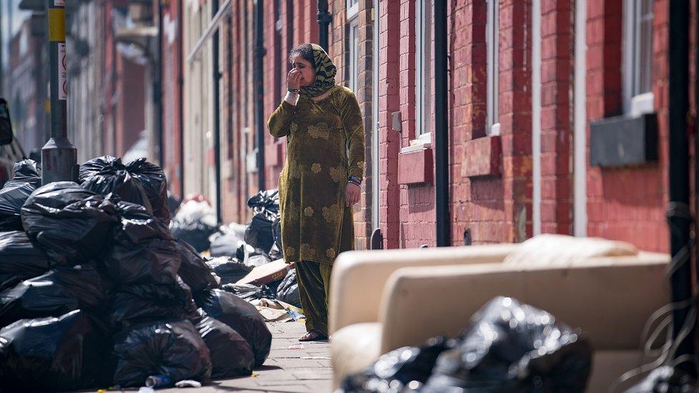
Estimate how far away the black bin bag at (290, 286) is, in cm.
2259.4
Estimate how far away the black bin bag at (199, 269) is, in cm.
1535.2
